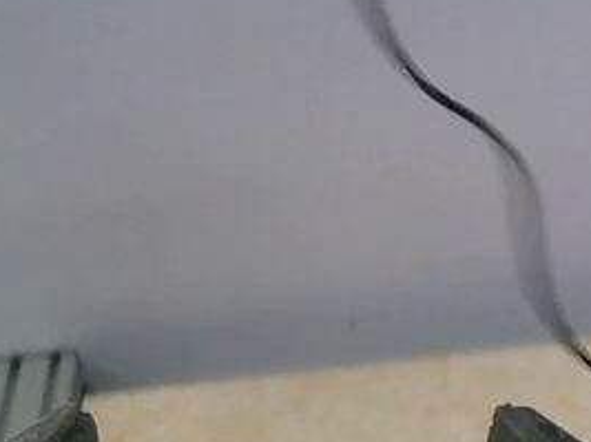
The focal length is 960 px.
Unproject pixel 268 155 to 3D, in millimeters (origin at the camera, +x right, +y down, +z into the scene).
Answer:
(-17, -43, 654)

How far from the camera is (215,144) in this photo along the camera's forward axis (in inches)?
25.44

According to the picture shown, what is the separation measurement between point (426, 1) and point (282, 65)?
9.9cm

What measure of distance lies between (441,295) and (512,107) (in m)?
0.16

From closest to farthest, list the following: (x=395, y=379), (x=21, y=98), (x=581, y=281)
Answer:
(x=21, y=98) → (x=395, y=379) → (x=581, y=281)

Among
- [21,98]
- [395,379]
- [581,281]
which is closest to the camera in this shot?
[21,98]

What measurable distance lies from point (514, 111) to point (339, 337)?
0.22m

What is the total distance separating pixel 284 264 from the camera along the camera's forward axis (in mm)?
700

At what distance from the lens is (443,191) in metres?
0.68

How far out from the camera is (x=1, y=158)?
0.64 meters

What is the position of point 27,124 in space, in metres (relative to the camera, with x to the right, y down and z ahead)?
(-0.172, -0.061, 0.629)

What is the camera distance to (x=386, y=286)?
2.345ft

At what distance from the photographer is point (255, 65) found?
2.035 feet

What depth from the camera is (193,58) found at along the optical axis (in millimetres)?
615

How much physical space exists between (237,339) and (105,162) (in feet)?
0.57

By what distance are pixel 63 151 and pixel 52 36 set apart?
0.257 feet

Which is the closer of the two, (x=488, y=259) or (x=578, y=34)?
(x=578, y=34)

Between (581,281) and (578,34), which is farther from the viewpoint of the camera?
(581,281)

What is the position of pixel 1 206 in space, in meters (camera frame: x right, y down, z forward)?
(-0.200, -0.009, 0.659)

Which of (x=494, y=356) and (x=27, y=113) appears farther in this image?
(x=494, y=356)

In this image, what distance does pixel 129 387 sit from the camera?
2.449 feet

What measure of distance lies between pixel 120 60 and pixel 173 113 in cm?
4.8

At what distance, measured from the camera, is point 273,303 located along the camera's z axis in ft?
2.35
